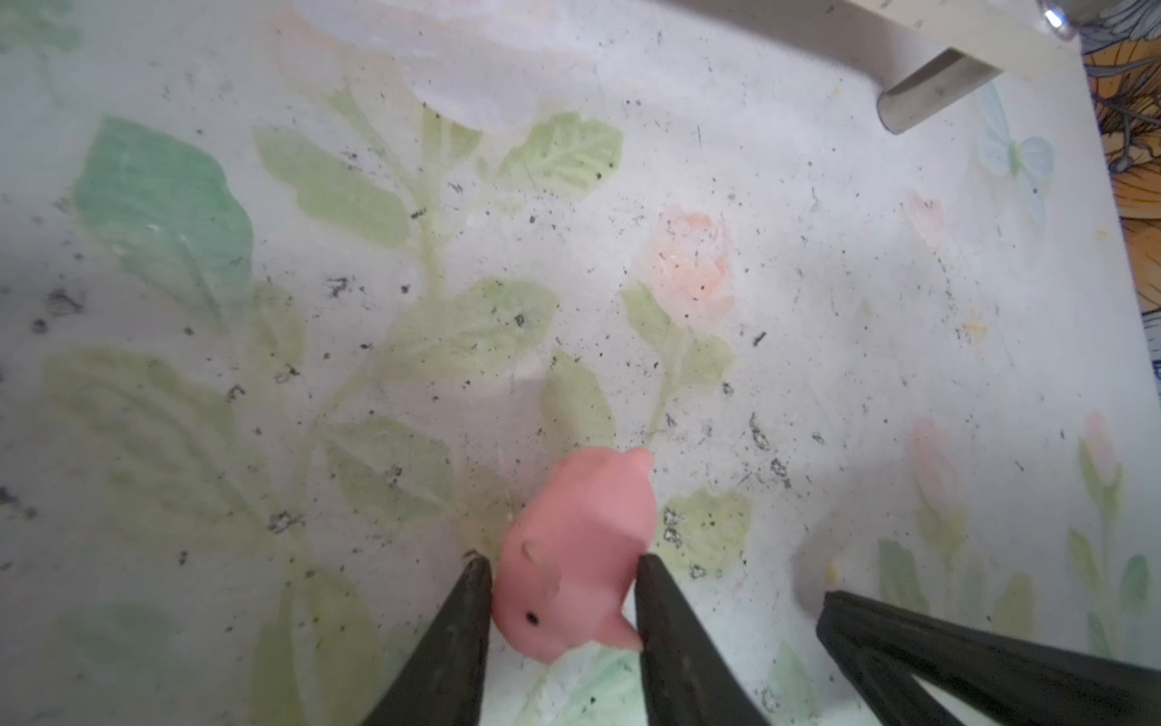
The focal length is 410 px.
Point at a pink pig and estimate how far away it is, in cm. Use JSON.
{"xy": [578, 538], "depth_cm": 9.0}
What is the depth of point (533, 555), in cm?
8.9
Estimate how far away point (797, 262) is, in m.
0.187
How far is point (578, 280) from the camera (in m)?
0.143
